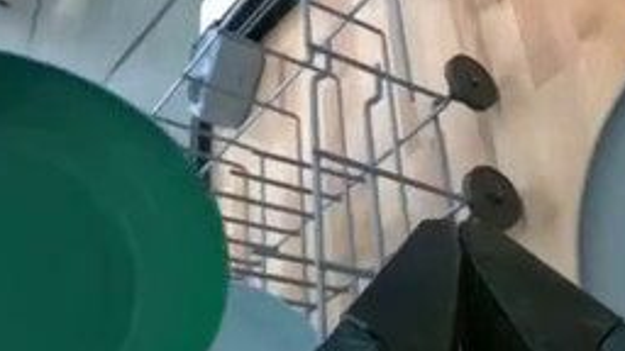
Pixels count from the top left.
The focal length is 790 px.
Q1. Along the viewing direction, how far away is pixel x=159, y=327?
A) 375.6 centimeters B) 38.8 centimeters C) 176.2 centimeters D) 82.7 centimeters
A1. B

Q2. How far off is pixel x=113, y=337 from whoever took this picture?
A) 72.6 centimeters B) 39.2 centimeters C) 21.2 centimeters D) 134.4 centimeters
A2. B

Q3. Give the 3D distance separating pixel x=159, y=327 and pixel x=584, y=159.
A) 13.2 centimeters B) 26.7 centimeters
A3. B

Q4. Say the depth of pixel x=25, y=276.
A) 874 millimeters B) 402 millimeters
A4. B

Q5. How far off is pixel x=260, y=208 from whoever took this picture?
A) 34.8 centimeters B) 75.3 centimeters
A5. B

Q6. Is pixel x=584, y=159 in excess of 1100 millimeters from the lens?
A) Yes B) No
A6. B

